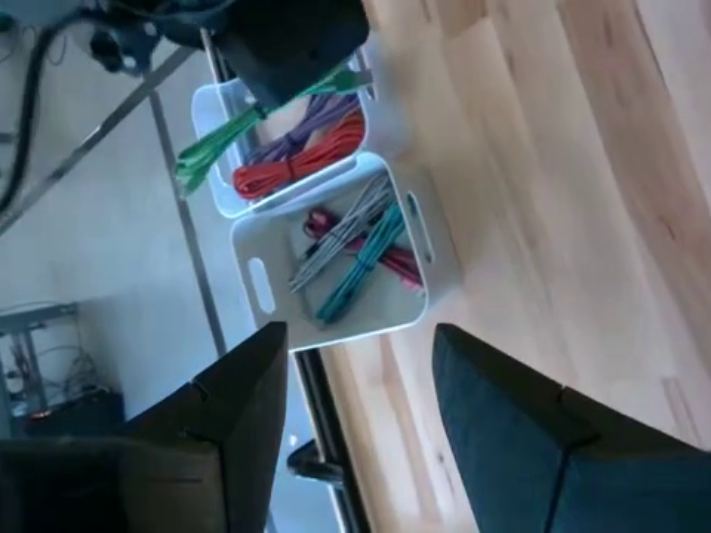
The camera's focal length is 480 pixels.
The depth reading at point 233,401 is 6.8 centimetres.
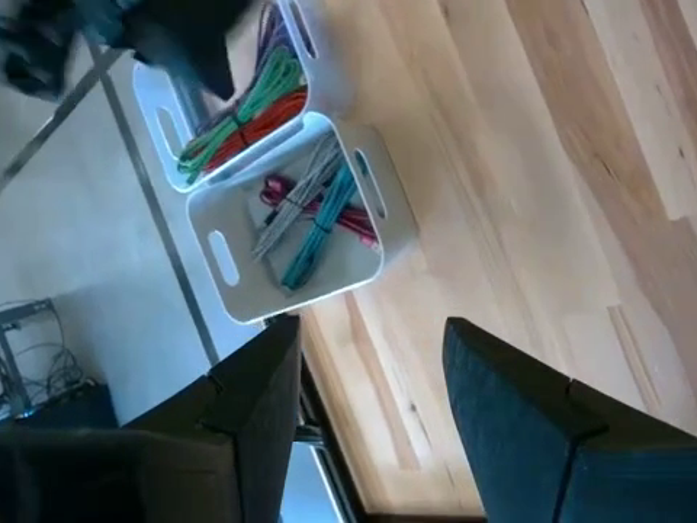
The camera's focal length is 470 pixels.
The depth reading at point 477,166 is 38.3 centimetres.
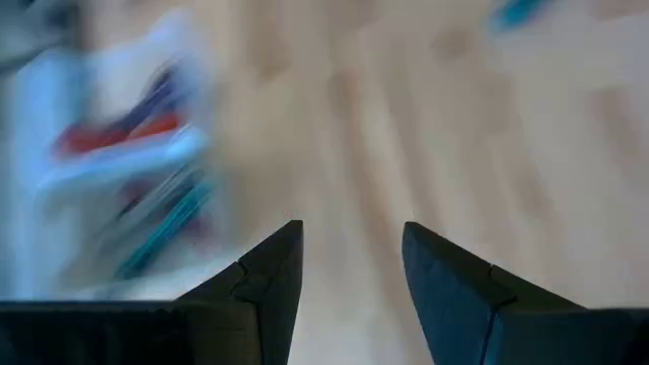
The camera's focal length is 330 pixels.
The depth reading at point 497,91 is 35.7 centimetres.
